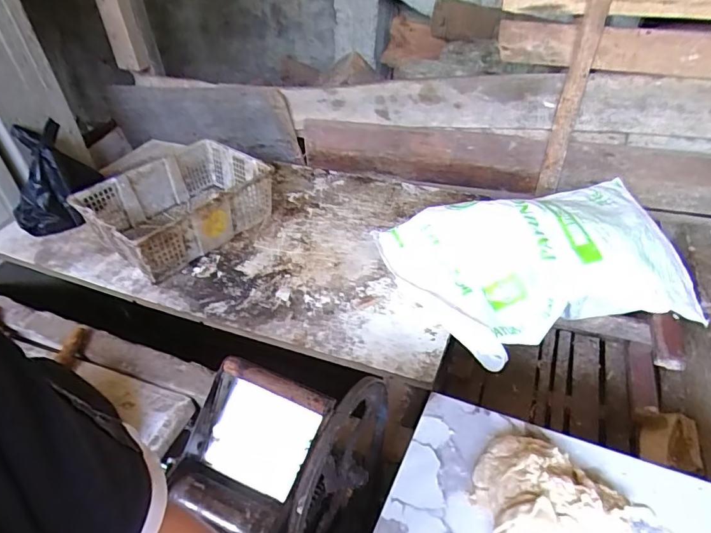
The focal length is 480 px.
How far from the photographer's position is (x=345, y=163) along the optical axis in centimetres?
169.2

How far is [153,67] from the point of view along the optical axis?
5.708 ft

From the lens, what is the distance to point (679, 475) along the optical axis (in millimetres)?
597

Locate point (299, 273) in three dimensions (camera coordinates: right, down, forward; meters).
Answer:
(-0.150, 0.020, 1.281)

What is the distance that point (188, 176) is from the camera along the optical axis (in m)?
1.611

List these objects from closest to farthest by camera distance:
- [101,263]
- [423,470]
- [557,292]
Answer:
[423,470]
[557,292]
[101,263]

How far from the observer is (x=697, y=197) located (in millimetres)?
1424

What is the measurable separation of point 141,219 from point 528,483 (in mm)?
1306

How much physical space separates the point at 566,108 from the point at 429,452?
118.4 centimetres

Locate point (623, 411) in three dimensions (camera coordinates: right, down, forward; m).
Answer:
(0.615, 0.334, 1.080)

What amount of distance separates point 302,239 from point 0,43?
0.990 meters

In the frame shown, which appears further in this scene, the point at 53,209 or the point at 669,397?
the point at 53,209

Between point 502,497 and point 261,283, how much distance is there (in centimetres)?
84.4

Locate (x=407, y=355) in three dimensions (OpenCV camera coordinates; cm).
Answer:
(11.5, 19.7, 104.6)

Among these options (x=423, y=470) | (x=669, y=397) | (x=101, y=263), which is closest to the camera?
(x=423, y=470)

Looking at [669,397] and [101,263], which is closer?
[669,397]

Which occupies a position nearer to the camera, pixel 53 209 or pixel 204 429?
pixel 204 429

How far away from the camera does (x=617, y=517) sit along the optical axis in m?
0.540

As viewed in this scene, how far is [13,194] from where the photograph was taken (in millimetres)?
1385

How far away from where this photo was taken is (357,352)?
106.3 centimetres

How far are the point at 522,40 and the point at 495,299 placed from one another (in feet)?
2.776

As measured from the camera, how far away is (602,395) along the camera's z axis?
114.2 cm

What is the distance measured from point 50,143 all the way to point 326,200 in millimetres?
833
